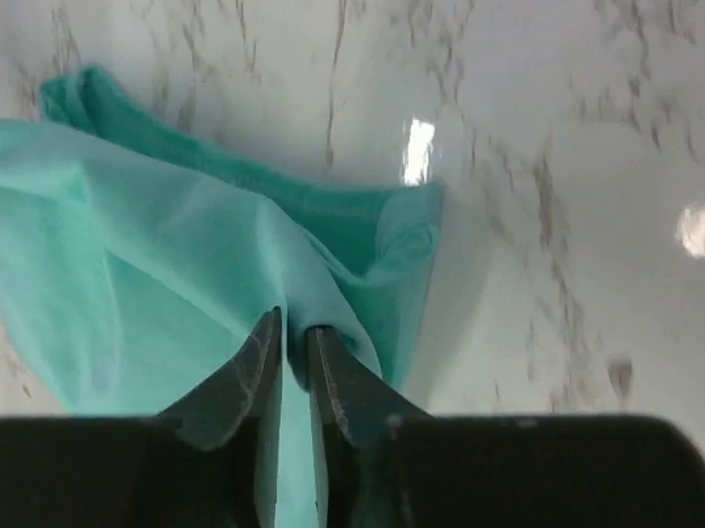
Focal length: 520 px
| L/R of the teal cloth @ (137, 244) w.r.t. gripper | Left. |
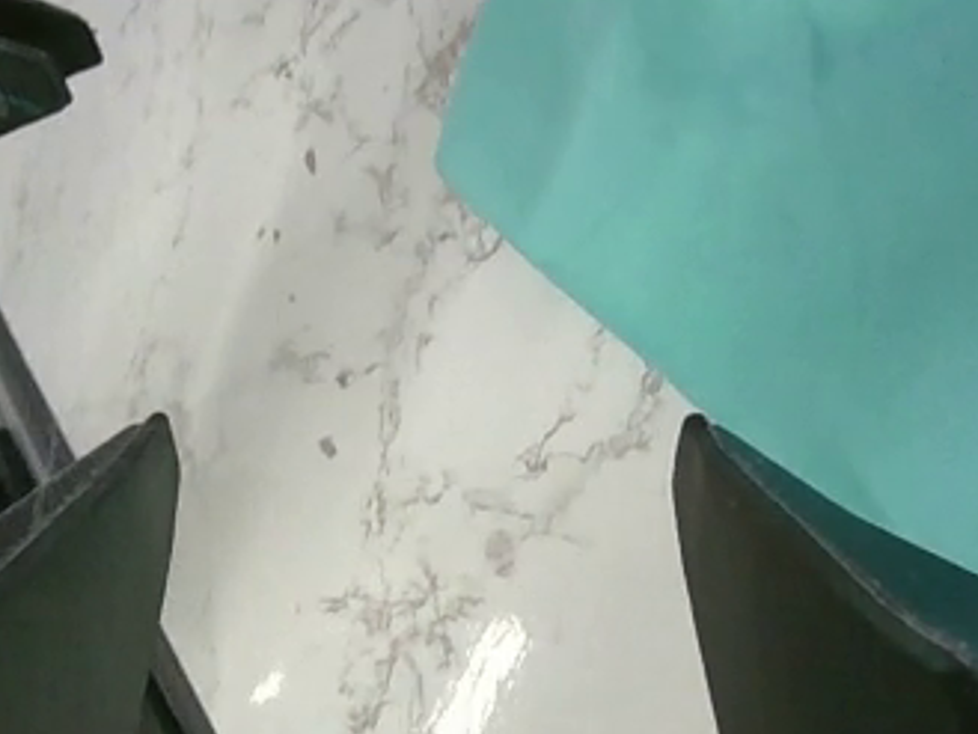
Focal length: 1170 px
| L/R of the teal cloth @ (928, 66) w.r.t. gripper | Right. |
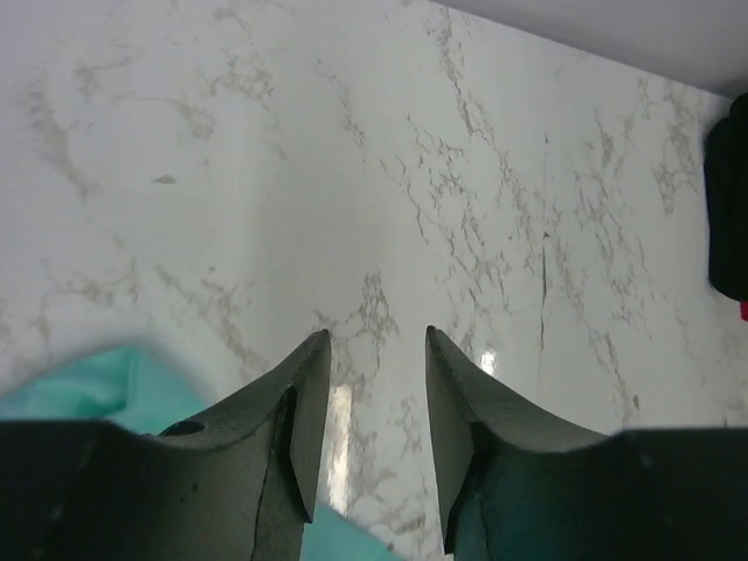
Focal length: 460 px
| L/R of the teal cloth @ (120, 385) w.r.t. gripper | Left. |
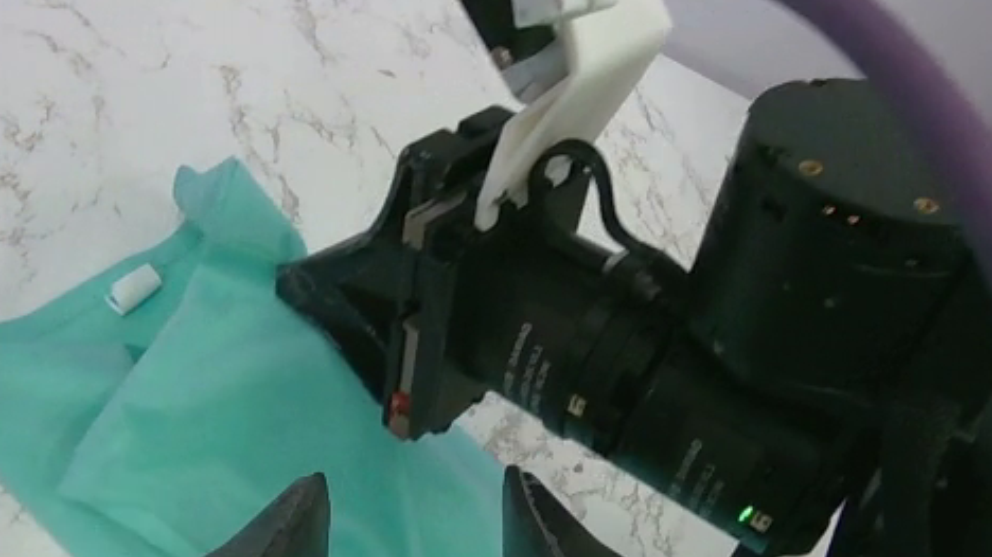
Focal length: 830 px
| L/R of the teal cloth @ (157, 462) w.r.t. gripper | Left. |
